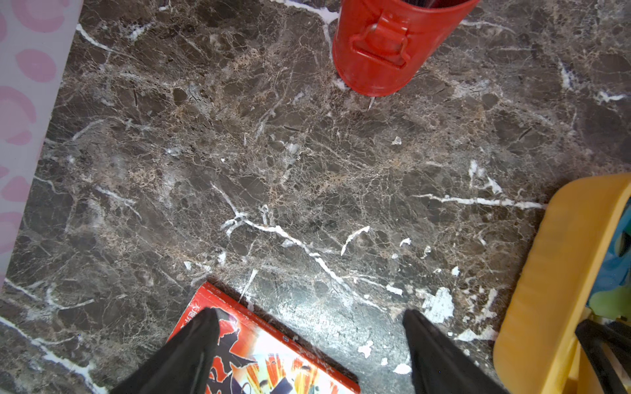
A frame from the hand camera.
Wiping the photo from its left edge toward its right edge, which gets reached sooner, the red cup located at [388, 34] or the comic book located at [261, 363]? The comic book
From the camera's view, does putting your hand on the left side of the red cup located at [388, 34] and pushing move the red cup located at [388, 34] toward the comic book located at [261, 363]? No
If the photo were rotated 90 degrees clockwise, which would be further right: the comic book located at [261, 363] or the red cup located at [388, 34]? The red cup
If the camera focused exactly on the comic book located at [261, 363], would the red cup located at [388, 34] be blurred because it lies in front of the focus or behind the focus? In front of the focus
